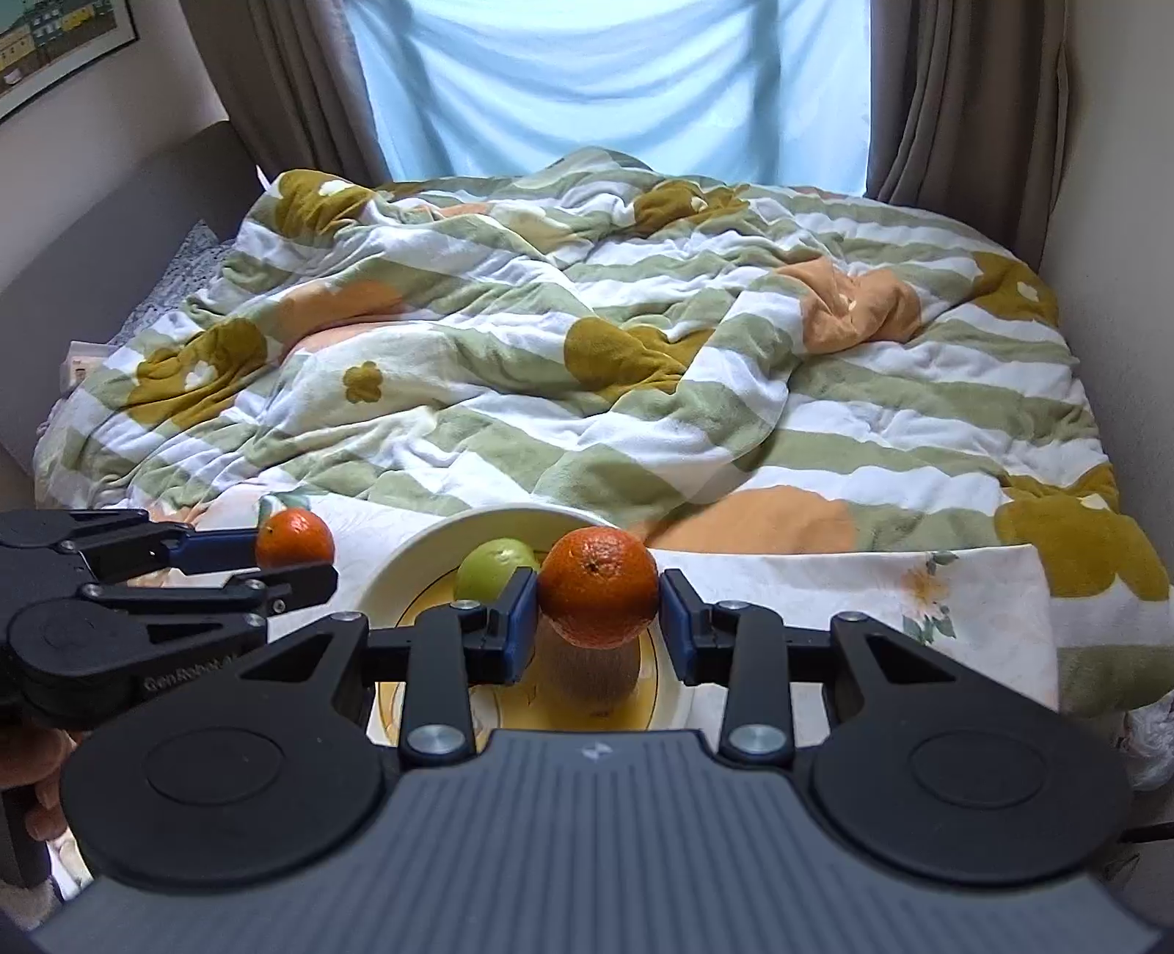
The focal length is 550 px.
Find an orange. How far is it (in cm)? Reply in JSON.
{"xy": [596, 577], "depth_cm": 12.8}
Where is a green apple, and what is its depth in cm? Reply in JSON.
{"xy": [483, 574], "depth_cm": 26.9}
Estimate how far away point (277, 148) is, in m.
1.169
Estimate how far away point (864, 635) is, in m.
0.082
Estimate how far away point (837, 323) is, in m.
0.667
